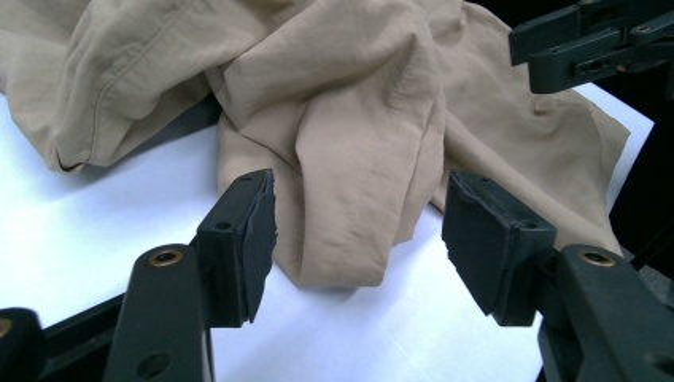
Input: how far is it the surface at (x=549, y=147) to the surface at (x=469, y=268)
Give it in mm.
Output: Best guess: 240 mm.
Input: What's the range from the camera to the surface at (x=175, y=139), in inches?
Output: The depth is 7.5 in.
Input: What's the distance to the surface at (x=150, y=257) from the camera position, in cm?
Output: The camera is 6.8 cm from the surface at (x=150, y=257).
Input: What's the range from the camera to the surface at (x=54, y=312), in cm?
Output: Roughly 12.8 cm.
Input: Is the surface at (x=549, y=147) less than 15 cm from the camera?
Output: no
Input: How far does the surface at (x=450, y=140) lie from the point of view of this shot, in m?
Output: Close to 0.236 m.
